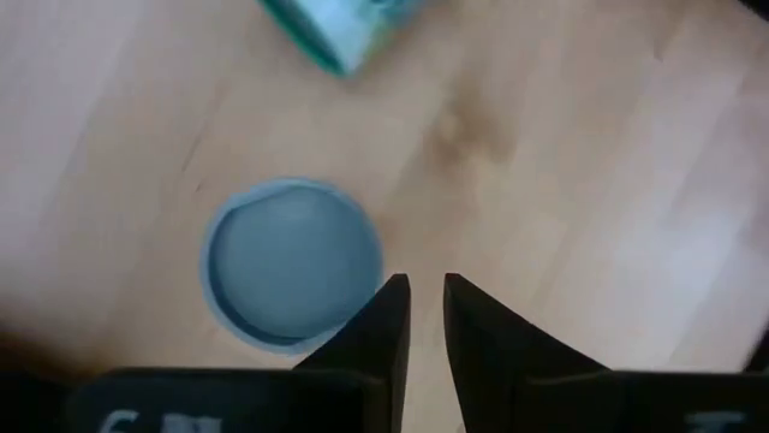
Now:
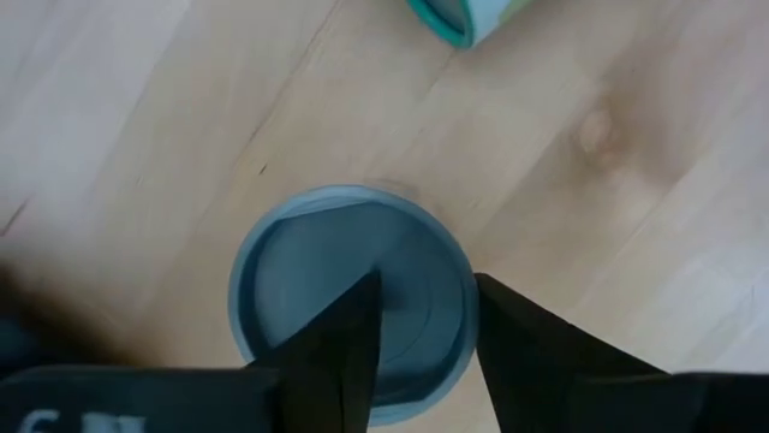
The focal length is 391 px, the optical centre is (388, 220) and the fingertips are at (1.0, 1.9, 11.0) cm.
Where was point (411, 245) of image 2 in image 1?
[335, 222]
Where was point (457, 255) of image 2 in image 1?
[369, 227]
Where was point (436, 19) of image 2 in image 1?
[319, 58]
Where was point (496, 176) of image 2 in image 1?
[385, 169]
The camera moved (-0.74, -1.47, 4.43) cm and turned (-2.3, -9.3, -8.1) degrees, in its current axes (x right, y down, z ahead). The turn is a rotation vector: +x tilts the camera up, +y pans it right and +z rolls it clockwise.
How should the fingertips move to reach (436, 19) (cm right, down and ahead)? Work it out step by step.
Same point in image 1: (319, 58)
Lens distortion: small
Without the rotation = (319, 58) rotated by (2.3, 9.3, 8.1) degrees = (407, 37)
Parallax in x = 407 - 436 = -29 px
Pixels from centre = 407 - 388 = 19 px
Depth = (focal length × move right - pixels from centre × move ahead) / parallax = (391 × (-0.74) - 19 × 4.43) / (-29) = (-289.34 - 84.17) / (-29) = -373.51 / (-29) = 12.9 cm
Right of the camera = (x - centre x) × depth / focal length = (436 - 388) × 12.9 / 391 = 1.6 cm
Down from the camera = (y - centre y) × depth / focal length = (19 - 220) × 12.9 / 391 = -6.6 cm
From the fingertips = (right, down, depth) - fingertips = (1.6, -6.6, 12.9) - (1.0, 1.9, 11.0) = (0.6, -8.5, 1.9) cm
Between the fingers? no
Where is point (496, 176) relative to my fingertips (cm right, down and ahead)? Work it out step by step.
Same point in image 1: (385, 169)
Lens distortion: small
Without the rotation = (385, 169) rotated by (2.3, 9.3, 8.1) degrees = (457, 157)
Parallax in x = 457 - 496 = -39 px
Pixels from centre = 457 - 388 = 69 px
Depth = (focal length × move right - pixels from centre × move ahead) / parallax = (391 × (-0.74) - 69 × 4.43) / (-39) = (-289.34 - 305.67) / (-39) = -595.01 / (-39) = 15.3 cm
Right of the camera = (x - centre x) × depth / focal length = (496 - 388) × 15.3 / 391 = 4.2 cm
Down from the camera = (y - centre y) × depth / focal length = (176 - 220) × 15.3 / 391 = -1.7 cm
From the fingertips = (right, down, depth) - fingertips = (4.2, -1.7, 15.3) - (1.0, 1.9, 11.0) = (3.2, -3.6, 4.3) cm
Between the fingers? no
